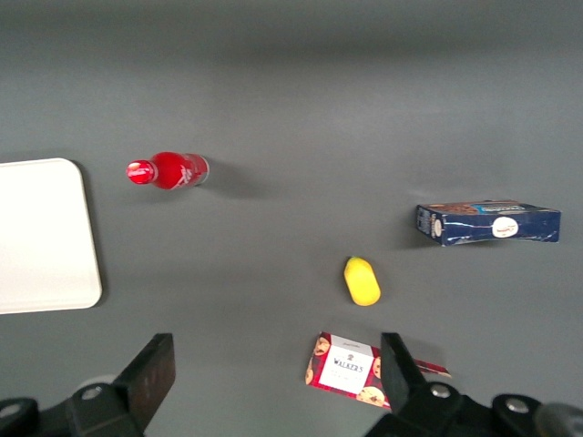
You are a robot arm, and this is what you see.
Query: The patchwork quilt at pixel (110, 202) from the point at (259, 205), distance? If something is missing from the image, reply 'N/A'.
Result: N/A
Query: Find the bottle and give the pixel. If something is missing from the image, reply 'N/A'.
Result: (168, 169)
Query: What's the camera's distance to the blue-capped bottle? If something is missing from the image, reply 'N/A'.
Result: N/A
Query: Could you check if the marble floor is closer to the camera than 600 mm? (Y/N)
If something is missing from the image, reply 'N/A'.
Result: N/A
